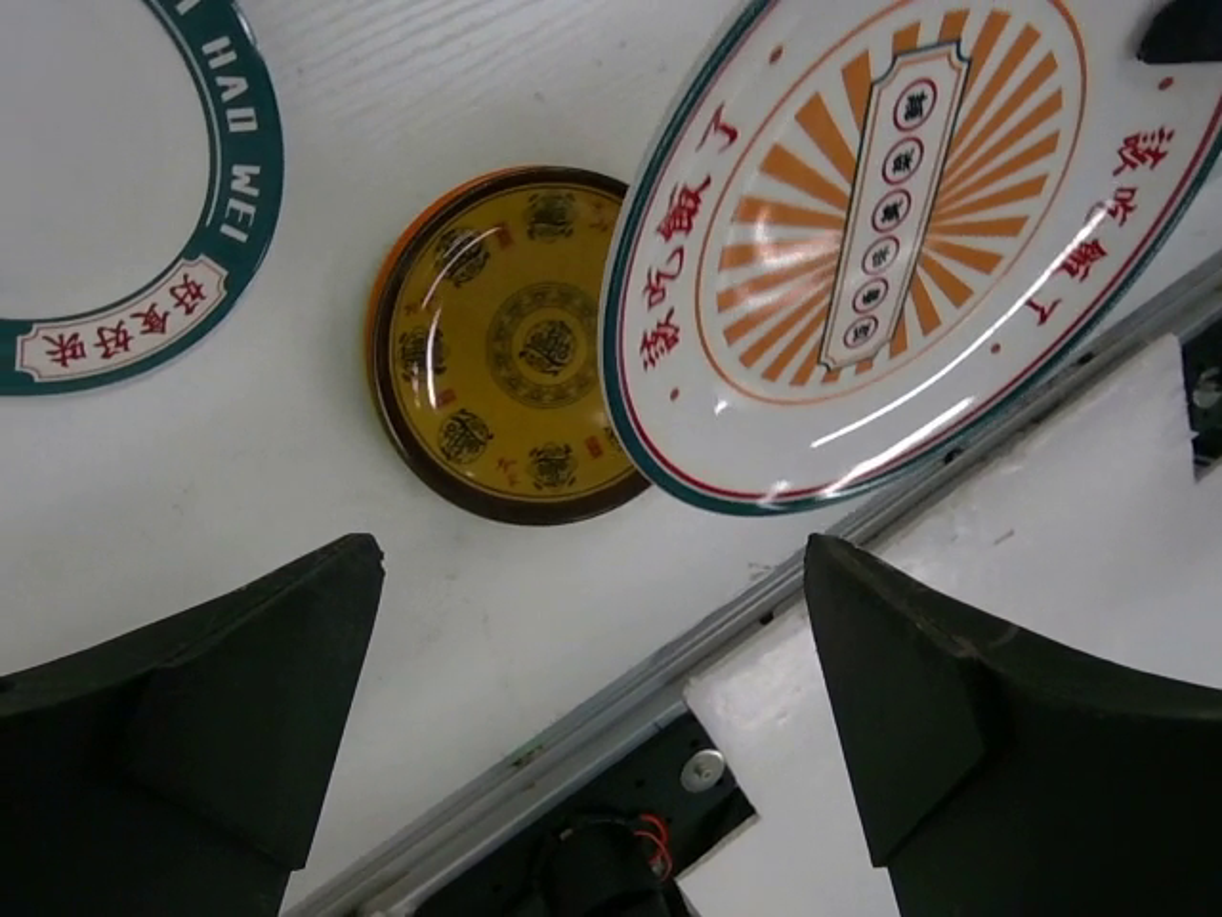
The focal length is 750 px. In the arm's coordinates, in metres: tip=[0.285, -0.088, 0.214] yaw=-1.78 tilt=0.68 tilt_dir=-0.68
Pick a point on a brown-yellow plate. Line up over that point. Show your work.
Brown-yellow plate: pixel (485, 295)
Where the gripper would land: (452, 390)
Offset right in the picture ≈ 0.015 m
Offset up in the picture ≈ 0.039 m
Picture right, in the arm's axes = (cos(yaw), sin(yaw)) = (cos(-1.78), sin(-1.78)) = (-0.208, -0.978)
Picture up, in the arm's axes = (-sin(yaw), cos(yaw)) = (0.978, -0.208)
Move = offset right * picture right + offset up * picture up = 0.015 * (-0.208, -0.978) + 0.039 * (0.978, -0.208) = (0.035, -0.023) m
New position = tip + move = (0.285, -0.088) + (0.035, -0.023) = (0.320, -0.111) m
Length of the move = sqrt(0.035^2 + (-0.023)^2) = 0.042 m
Already lined up (within 0.02 m)? 0.042 >= 0.02, so no
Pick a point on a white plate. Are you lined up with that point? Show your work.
White plate: pixel (892, 201)
Where the gripper would land: (452, 390)
Offset right in the picture ≈ 0.086 m
Offset up in the picture ≈ 0.068 m
Picture right, in the arm's axes = (cos(yaw), sin(yaw)) = (cos(-1.78), sin(-1.78)) = (-0.208, -0.978)
Picture up, in the arm's axes = (-sin(yaw), cos(yaw)) = (0.978, -0.208)
Move = offset right * picture right + offset up * picture up = 0.086 * (-0.208, -0.978) + 0.068 * (0.978, -0.208) = (0.049, -0.098) m
New position = tip + move = (0.285, -0.088) + (0.049, -0.098) = (0.334, -0.186) m
Length of the move = sqrt(0.049^2 + (-0.098)^2) = 0.110 m
Lined up (within 0.02 m)? 0.110 >= 0.02, so no
